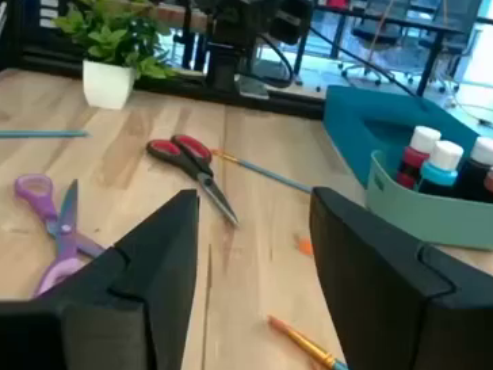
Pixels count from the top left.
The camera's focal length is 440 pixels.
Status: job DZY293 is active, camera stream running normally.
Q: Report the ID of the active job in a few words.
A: Job DZY293
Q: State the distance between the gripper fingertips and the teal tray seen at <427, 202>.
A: Roughly 0.371 m.
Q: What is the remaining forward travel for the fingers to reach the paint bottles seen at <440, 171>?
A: Roughly 0.303 m ahead of the tips.
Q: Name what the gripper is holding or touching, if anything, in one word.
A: Nothing
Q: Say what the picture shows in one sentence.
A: A black two-fingered gripper is over a wooden table with scissors, paintbrushes, a potted plant and a pale green bin of white-capped bottles.
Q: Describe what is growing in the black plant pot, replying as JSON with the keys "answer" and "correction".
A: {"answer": "a leafy green plant", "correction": "the pot is white, not black"}
